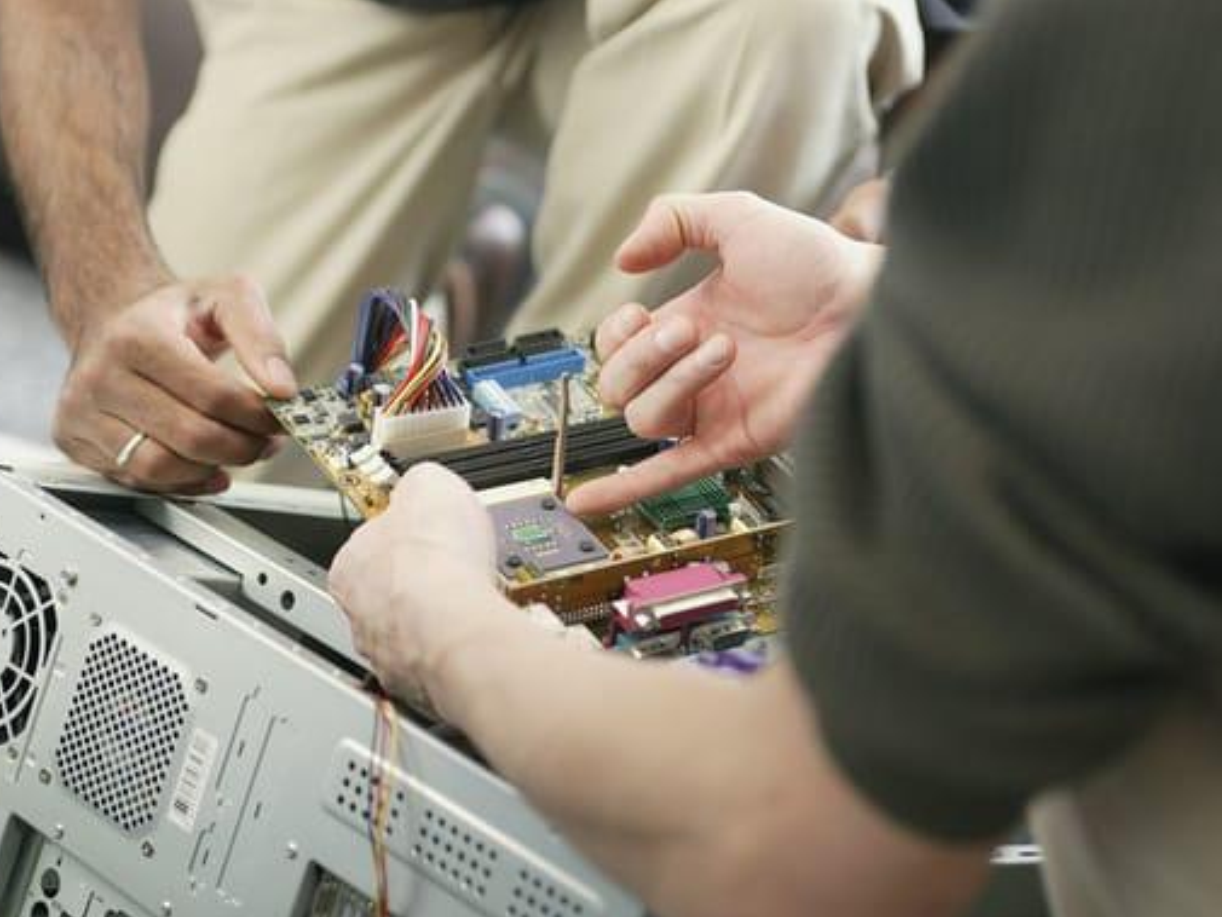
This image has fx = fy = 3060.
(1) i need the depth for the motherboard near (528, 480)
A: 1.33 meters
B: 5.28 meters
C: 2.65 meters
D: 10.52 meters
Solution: A
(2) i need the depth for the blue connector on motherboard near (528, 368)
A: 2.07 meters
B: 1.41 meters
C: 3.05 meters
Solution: B
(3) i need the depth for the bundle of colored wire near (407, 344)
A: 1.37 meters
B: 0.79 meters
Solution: A
